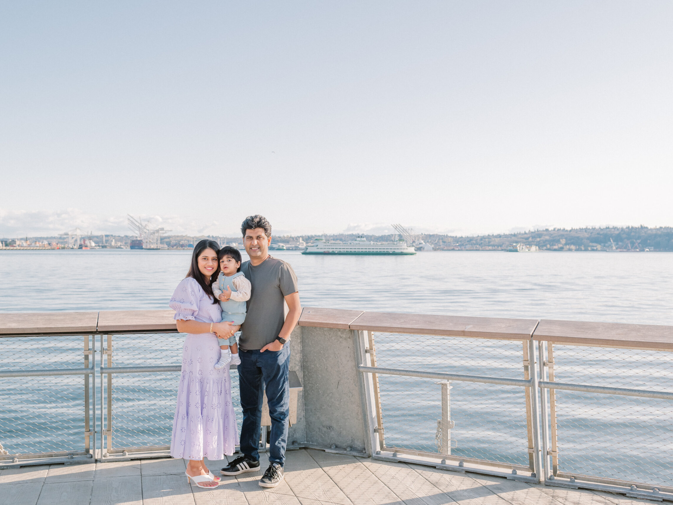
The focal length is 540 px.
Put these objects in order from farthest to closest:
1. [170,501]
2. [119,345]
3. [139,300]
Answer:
[139,300] → [119,345] → [170,501]

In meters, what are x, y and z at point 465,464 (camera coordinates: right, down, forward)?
(0.87, 1.42, 3.66)

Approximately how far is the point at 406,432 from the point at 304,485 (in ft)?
19.6

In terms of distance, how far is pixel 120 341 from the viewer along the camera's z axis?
49.0ft

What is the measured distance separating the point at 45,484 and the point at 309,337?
1934 millimetres

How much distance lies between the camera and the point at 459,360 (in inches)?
559

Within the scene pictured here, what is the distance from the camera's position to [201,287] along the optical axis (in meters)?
3.35

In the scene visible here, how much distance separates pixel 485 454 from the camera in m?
8.13

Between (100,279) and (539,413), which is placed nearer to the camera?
(539,413)

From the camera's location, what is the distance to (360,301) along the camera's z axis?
118ft

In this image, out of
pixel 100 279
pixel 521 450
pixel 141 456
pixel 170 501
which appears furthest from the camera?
pixel 100 279

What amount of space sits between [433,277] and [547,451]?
195ft

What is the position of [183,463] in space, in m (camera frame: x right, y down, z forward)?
(-1.06, 1.46, 3.72)

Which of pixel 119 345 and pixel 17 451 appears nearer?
pixel 17 451

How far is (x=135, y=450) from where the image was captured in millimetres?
3858

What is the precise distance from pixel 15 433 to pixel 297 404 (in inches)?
288

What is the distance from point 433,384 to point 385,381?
1057mm

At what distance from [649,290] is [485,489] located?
51.5 meters

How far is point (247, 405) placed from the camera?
3599mm

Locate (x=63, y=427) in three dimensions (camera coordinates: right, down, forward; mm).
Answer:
(-4620, 2954, 9029)

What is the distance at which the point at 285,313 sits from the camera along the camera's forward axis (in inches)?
138

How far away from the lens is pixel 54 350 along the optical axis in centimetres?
1489

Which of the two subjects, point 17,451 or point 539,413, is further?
point 17,451
